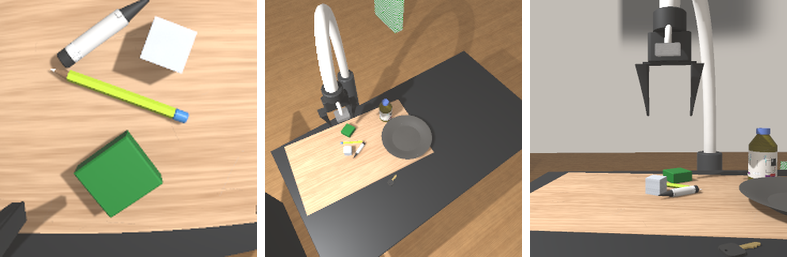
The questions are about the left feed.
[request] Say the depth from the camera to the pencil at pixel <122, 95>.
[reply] Around 26.2 centimetres.
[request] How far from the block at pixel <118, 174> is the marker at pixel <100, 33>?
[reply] The distance is about 10.9 centimetres.
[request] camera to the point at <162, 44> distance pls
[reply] The depth is 23.1 centimetres.
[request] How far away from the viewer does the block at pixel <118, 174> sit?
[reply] 26.0 centimetres or so.
